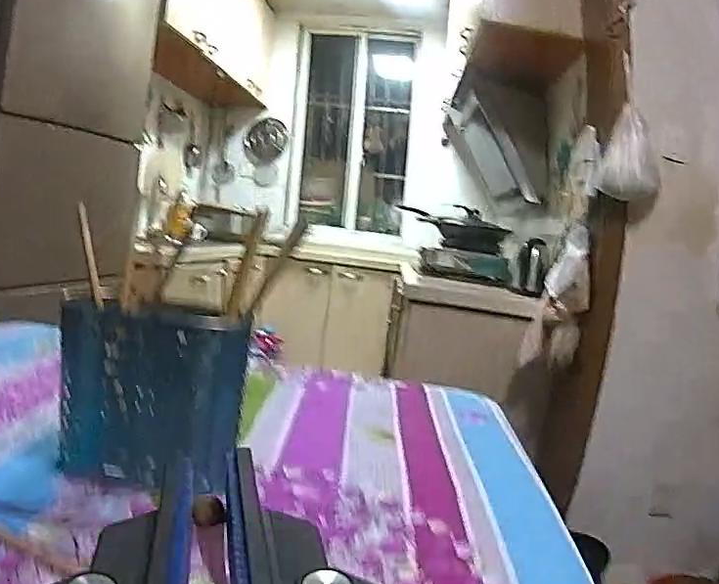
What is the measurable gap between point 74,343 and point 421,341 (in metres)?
1.519

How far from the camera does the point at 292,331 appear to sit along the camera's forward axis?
3.410 metres

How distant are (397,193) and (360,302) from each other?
3.034 feet

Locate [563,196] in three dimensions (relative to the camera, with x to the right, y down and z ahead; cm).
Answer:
(76.3, -34.9, 210.5)

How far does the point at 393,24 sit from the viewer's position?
3676mm

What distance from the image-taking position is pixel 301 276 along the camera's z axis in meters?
3.378

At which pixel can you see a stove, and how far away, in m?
[468, 263], 2.392 m

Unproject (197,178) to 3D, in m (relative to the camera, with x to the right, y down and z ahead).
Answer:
(-0.979, -0.709, 3.566)

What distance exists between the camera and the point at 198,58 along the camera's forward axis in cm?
254.5

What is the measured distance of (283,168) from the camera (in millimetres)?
3748

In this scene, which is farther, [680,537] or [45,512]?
[680,537]

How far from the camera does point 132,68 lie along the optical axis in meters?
1.370

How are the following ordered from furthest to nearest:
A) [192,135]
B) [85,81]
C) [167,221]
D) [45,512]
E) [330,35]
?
[330,35], [192,135], [167,221], [85,81], [45,512]

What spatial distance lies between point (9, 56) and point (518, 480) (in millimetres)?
1085

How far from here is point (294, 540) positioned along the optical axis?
0.302ft

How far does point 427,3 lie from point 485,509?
11.082 feet

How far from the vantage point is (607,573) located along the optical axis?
5.288 feet

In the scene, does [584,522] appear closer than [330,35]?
Yes
